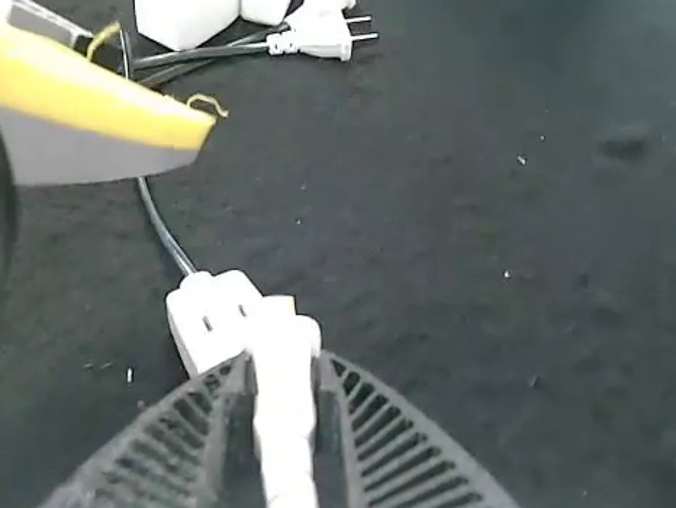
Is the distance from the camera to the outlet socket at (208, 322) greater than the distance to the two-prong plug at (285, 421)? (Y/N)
Y.
